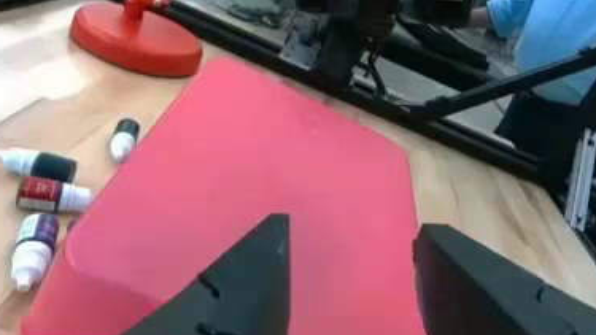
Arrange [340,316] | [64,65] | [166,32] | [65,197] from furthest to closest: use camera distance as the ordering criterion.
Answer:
[166,32] → [64,65] → [65,197] → [340,316]

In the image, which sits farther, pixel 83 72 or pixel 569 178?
pixel 569 178

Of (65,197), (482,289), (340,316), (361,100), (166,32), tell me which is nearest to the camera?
(482,289)

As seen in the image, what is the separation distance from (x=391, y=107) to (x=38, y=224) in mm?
417

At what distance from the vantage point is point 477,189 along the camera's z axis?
49.8 cm

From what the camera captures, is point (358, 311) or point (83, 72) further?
point (83, 72)

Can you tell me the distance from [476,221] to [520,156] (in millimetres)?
229

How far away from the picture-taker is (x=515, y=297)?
71 millimetres

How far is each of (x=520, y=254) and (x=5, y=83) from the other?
402 millimetres

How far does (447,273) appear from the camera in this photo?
0.087m

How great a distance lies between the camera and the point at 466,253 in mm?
86

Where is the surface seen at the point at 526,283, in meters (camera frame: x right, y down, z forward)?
(0.034, 0.017, 0.075)

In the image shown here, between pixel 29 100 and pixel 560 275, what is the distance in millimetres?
418

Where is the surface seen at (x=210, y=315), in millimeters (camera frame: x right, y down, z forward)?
(-11, 18, 65)

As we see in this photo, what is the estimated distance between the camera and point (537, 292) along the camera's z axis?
7.1cm

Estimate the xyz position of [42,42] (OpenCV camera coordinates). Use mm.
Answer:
(-189, -93, 381)

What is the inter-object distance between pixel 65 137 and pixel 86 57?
0.105 metres

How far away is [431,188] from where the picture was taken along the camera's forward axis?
46.5cm

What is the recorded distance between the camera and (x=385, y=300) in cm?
21.6

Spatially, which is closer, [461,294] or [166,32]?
[461,294]

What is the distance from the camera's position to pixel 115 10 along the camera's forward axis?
0.468m

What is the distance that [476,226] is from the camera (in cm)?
43.4

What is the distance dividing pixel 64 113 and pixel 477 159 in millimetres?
449
